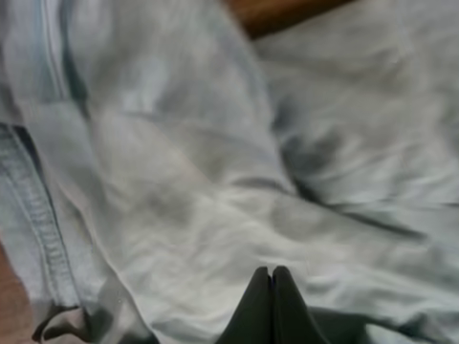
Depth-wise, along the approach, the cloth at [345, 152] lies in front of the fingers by 2.0 in.
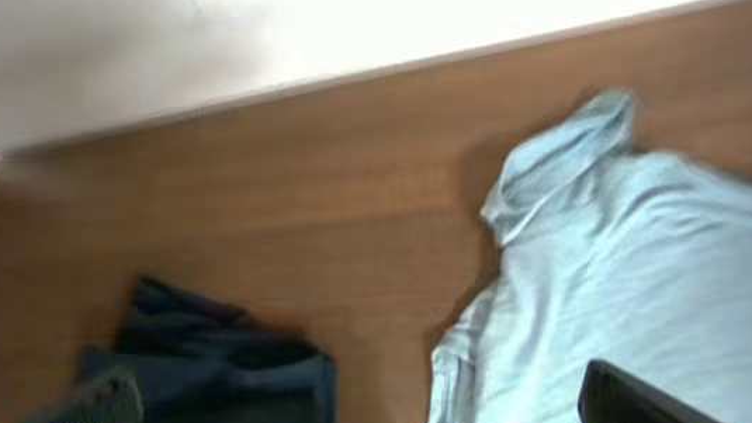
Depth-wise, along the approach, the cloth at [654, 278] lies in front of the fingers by 9.3 in.
